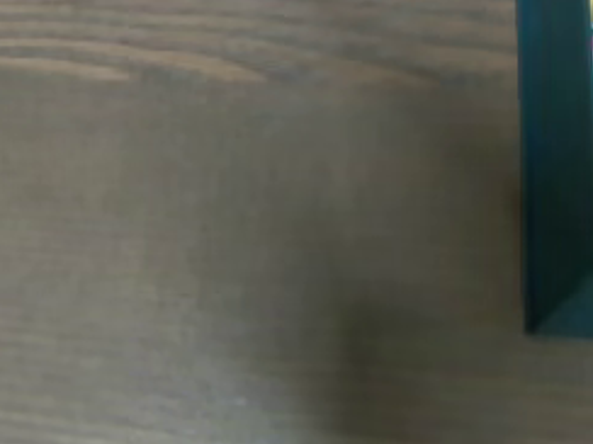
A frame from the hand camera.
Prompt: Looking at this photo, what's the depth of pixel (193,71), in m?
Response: Roughly 0.364 meters.

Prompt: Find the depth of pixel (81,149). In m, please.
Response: Roughly 0.352 meters from the viewpoint.

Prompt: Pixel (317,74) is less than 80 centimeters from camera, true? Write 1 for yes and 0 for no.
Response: 1

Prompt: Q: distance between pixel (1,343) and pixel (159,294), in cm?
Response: Around 6.7 centimeters, point to point.

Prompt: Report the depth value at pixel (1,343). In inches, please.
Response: Estimated at 12.6 inches.

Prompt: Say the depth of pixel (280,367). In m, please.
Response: About 0.311 meters from the camera.

